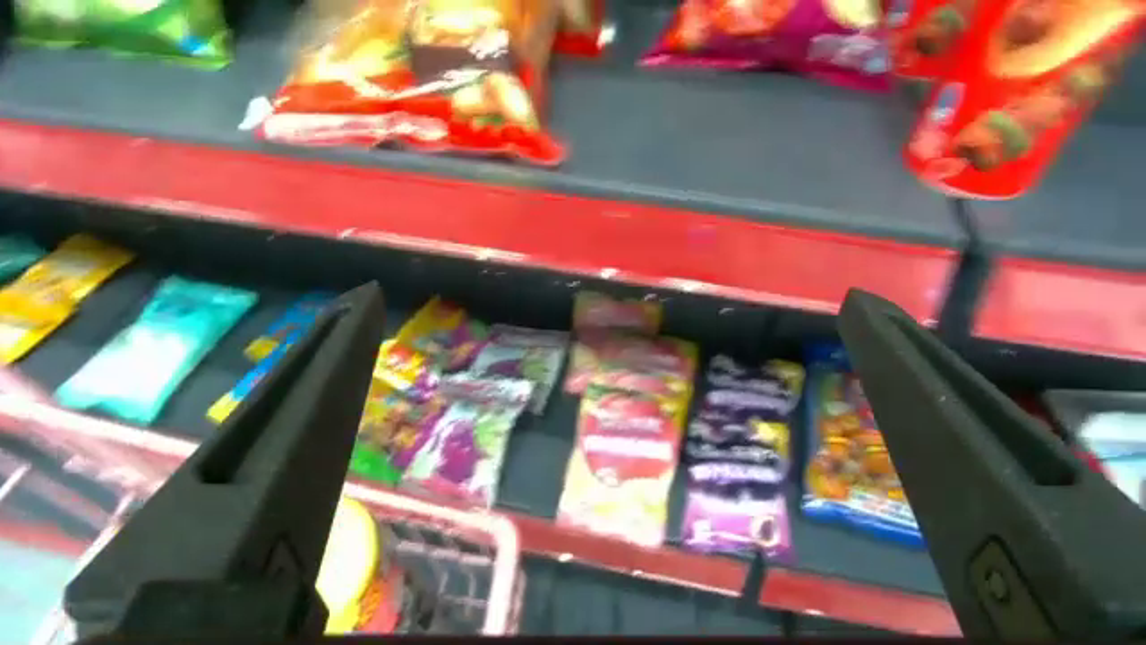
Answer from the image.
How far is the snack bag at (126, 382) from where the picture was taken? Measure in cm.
67.4
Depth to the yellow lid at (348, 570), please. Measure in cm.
28.8
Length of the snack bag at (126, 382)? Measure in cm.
20.1
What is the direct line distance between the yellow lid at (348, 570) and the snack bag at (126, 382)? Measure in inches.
22.2
